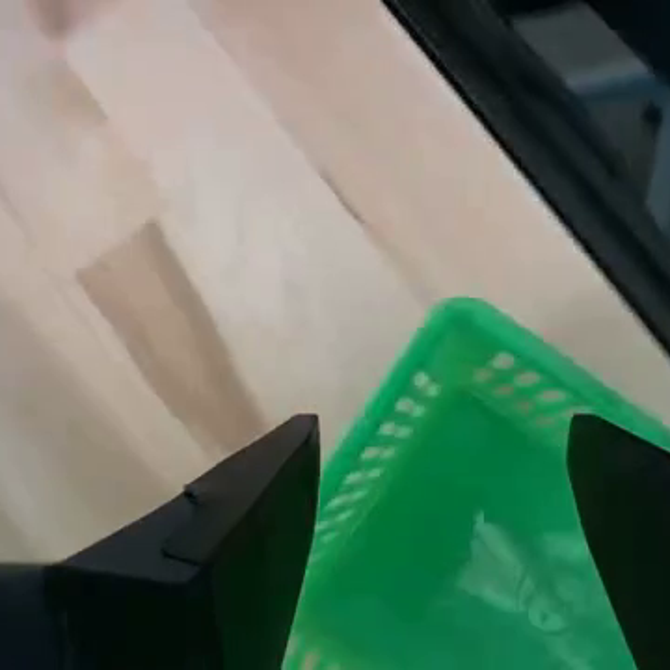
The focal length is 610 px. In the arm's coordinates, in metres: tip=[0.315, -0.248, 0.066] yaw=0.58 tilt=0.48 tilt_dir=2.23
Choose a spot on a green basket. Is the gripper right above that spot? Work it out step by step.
Green basket: pixel (479, 503)
Where the gripper would land: (442, 434)
Gap right in the image ~ 0.011 m
Gap up in the image ~ -0.022 m
Image right, in the arm's axes = (cos(yaw), sin(yaw)) = (cos(0.58), sin(0.58)) = (0.836, 0.548)
Image up, in the arm's axes = (-sin(yaw), cos(yaw)) = (-0.548, 0.836)
Move = gap right * image right + gap up * image up = 0.011 * (0.836, 0.548) + (-0.022) * (-0.548, 0.836) = (0.021, -0.012) m
Target = tip + move = (0.315, -0.248) + (0.021, -0.012) = (0.336, -0.260) m
Length of the move = sqrt(0.021**2 + (-0.012)**2) = 0.024 m
Lined up (within 0.02 m)? 0.024 >= 0.02, so no
